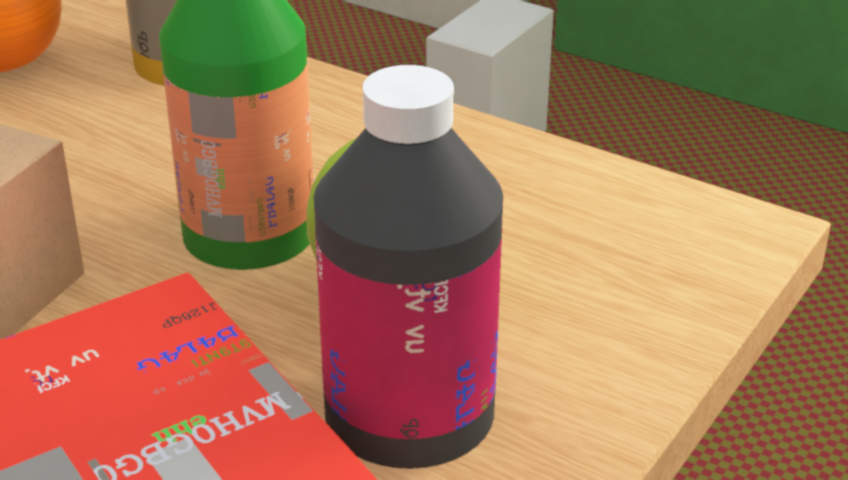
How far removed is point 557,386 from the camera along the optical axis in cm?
55.5

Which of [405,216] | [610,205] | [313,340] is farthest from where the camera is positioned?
[610,205]

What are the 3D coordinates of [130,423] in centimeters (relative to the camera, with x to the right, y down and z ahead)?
(-10.5, 6.6, 50.1)

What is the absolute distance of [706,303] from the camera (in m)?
0.600

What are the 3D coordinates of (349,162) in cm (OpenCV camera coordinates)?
(-2.5, -2.6, 47.3)

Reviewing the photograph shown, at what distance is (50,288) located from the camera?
0.595 meters

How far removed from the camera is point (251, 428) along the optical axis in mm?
499

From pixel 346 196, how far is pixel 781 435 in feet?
4.780

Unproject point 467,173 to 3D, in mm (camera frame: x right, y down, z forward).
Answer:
(15, -22, 471)

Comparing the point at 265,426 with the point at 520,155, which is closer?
the point at 265,426

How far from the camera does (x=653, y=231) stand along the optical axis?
0.645 metres

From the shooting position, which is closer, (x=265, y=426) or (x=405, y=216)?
(x=405, y=216)

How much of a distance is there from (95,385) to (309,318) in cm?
10.5

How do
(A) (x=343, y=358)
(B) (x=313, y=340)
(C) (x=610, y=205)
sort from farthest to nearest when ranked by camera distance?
(C) (x=610, y=205) > (B) (x=313, y=340) > (A) (x=343, y=358)

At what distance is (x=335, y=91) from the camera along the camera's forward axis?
754 millimetres

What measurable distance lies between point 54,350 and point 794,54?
208.5cm

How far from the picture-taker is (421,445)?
510 mm

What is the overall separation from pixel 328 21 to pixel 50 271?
7.441ft

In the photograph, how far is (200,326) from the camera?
0.547m

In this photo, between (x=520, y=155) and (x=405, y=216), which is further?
(x=520, y=155)

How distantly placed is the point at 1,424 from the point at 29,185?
4.31 inches

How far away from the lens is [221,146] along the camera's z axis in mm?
583
